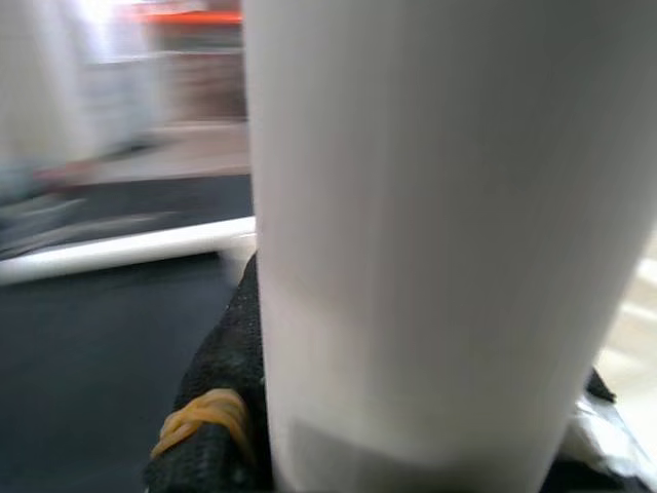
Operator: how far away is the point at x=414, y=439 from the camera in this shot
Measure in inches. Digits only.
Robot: 2.4
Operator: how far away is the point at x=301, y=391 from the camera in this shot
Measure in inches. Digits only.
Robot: 2.5
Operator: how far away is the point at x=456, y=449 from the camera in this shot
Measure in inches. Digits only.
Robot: 2.4
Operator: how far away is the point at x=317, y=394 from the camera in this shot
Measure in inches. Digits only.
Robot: 2.4
